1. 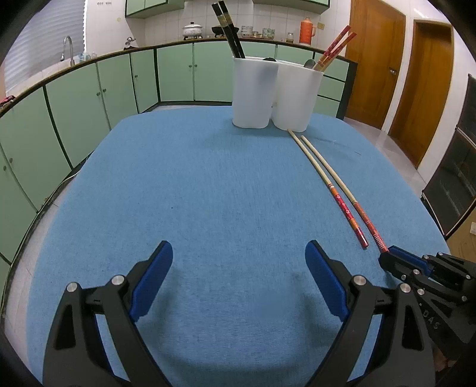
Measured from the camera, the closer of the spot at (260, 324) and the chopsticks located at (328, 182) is the spot at (260, 324).
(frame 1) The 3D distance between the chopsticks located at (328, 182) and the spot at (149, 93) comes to 84.5 inches.
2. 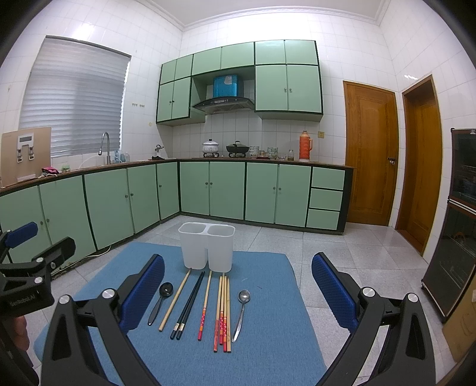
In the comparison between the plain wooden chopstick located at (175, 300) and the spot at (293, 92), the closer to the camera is the plain wooden chopstick located at (175, 300).
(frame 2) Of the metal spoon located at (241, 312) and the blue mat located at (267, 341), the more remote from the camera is the metal spoon.
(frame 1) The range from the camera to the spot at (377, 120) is 78.4 inches.
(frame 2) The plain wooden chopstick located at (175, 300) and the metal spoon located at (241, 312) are 6.2 inches apart.
